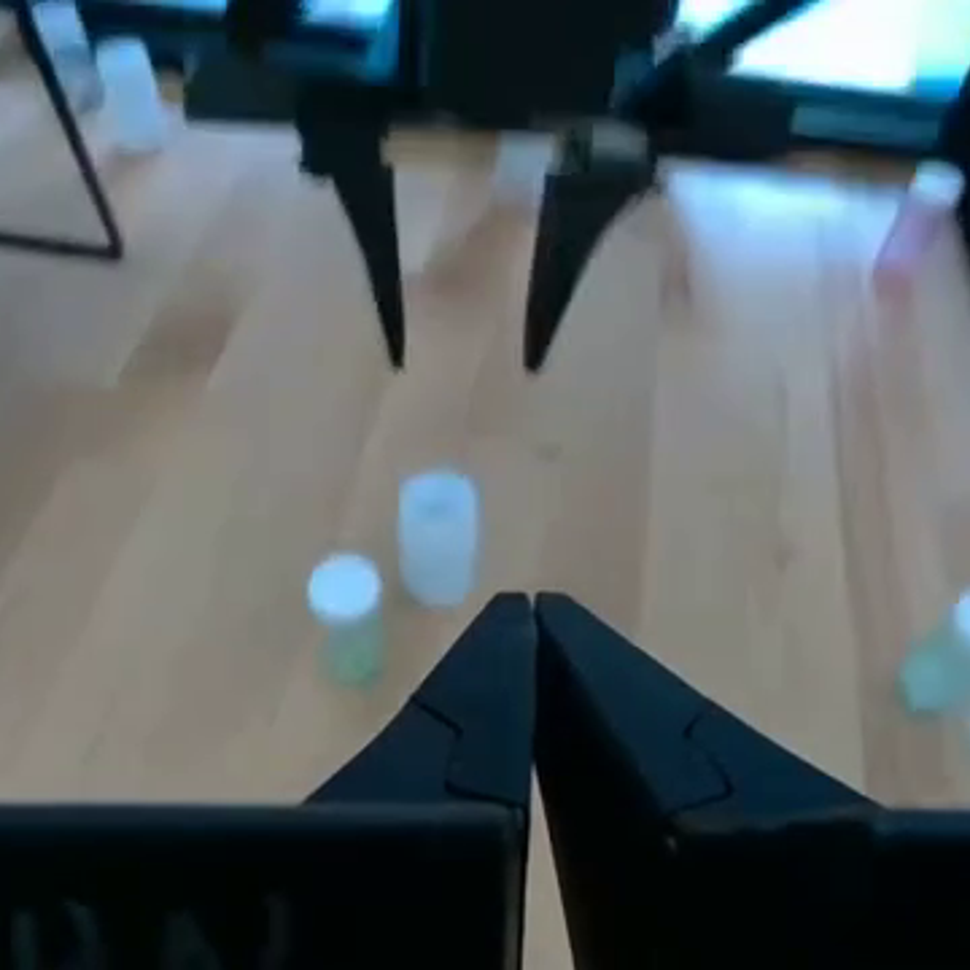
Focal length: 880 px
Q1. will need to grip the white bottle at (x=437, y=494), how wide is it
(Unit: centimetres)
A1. Maybe 3.2 centimetres.

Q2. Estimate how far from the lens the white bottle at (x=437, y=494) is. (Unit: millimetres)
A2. The white bottle at (x=437, y=494) sits about 351 millimetres away.

